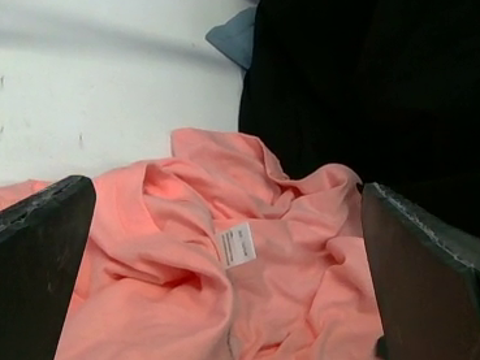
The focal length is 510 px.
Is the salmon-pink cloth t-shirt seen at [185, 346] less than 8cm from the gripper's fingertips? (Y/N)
N
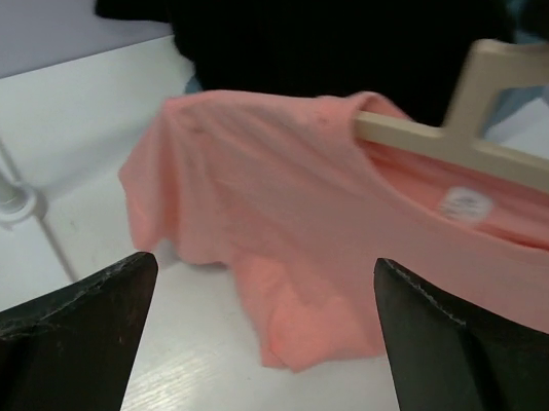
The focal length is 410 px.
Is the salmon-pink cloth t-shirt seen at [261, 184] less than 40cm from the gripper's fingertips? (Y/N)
Y
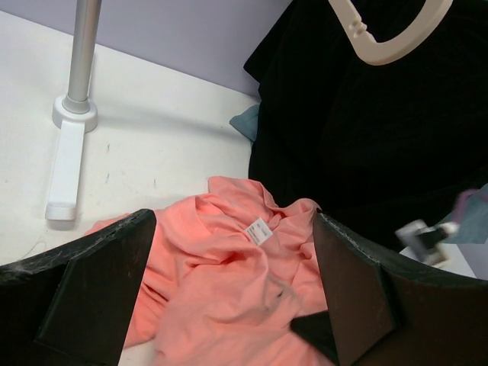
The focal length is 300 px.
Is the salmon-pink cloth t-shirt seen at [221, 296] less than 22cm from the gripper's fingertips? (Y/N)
Y
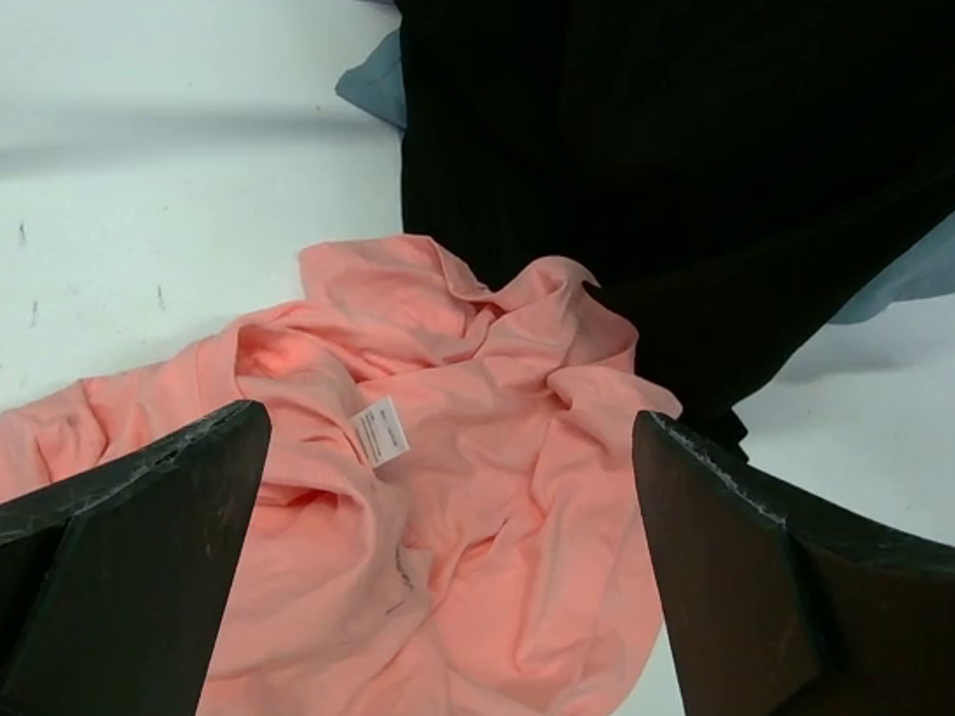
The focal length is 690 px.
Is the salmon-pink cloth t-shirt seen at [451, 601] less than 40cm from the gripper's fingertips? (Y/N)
Y
